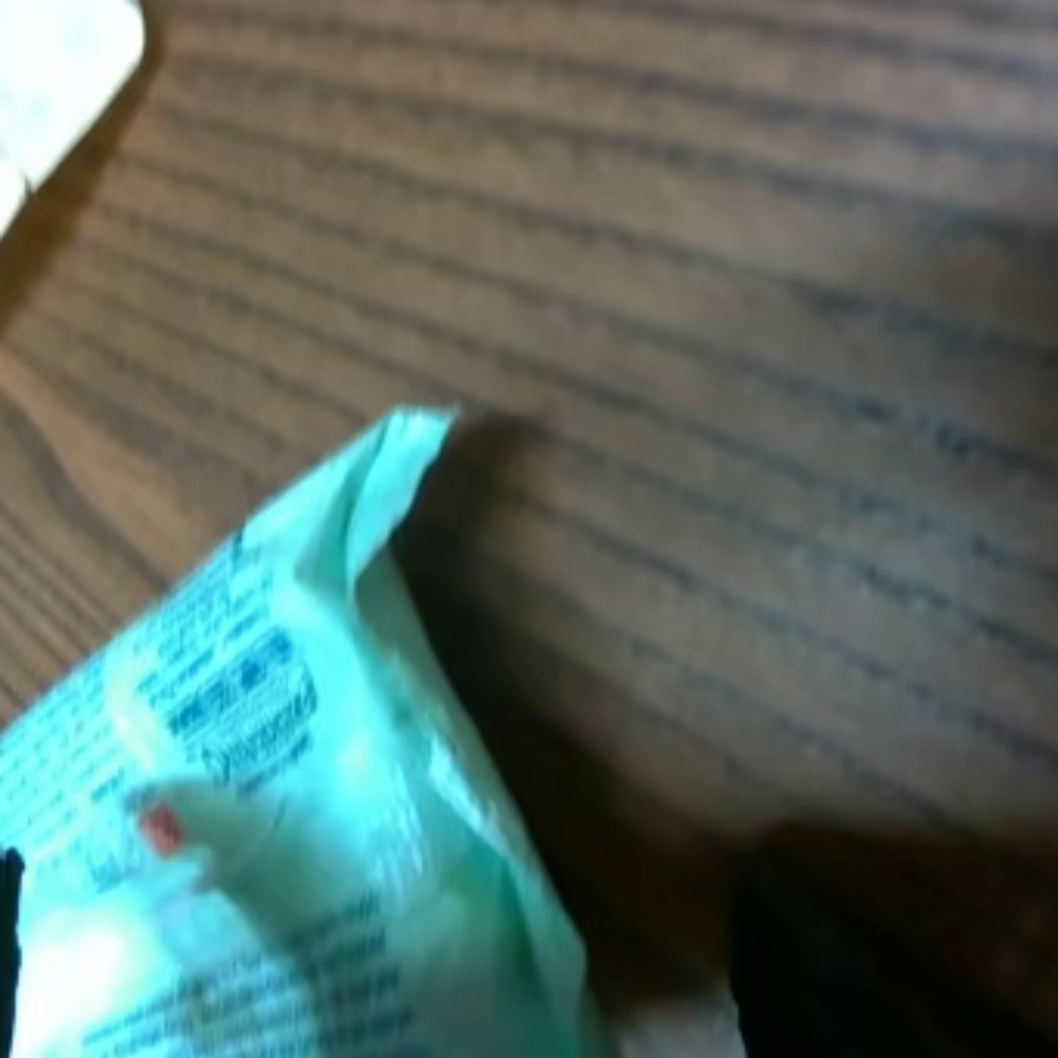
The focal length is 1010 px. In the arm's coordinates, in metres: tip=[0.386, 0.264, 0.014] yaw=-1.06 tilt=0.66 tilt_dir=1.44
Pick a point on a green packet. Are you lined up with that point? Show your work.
Green packet: at (296, 926)
Going straight down, the gripper lands at: (398, 892)
Error right in the picture ~ -0.006 m
Error up in the picture ~ -0.001 m
Picture right, in the arm's axes = (cos(yaw), sin(yaw)) = (cos(-1.06), sin(-1.06)) = (0.489, -0.872)
Picture up, in the arm's axes = (-sin(yaw), cos(yaw)) = (0.872, 0.489)
Move = error right * picture right + error up * picture up = -0.006 * (0.489, -0.872) + (-0.001) * (0.872, 0.489) = (-0.004, 0.005) m
Goal = tip + move = (0.386, 0.264) + (-0.004, 0.005) = (0.382, 0.269) m
Distance to move = sqrt((-0.004)**2 + 0.005**2) = 0.006 m
Lined up (within 0.02 m)? 0.006 < 0.02, so yes
